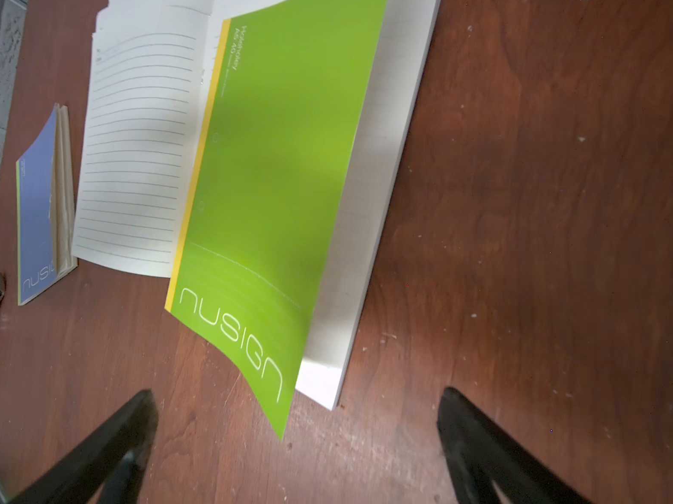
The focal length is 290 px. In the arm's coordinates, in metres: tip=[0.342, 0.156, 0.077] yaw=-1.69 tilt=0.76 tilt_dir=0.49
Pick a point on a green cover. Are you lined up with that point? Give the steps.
Green cover: at (300, 48)
Where the gripper would land if lowered vertically: (365, 362)
Error right in the image ≈ -0.025 m
Error up in the image ≈ 0.163 m
Image right, in the arm's axes = (cos(yaw), sin(yaw)) = (cos(-1.69), sin(-1.69)) = (-0.119, -0.993)
Image up, in the arm's axes = (-sin(yaw), cos(yaw)) = (0.993, -0.119)
Move = error right × image right + error up × image up = -0.025 × (-0.119, -0.993) + 0.163 × (0.993, -0.119) = (0.165, 0.005) m
New position = tip + move = (0.342, 0.156) + (0.165, 0.005) = (0.507, 0.161) m
Distance to move = √(0.165² + 0.005²) = 0.165 m
Lined up (within 0.02 m)? 0.165 ≥ 0.02, so no
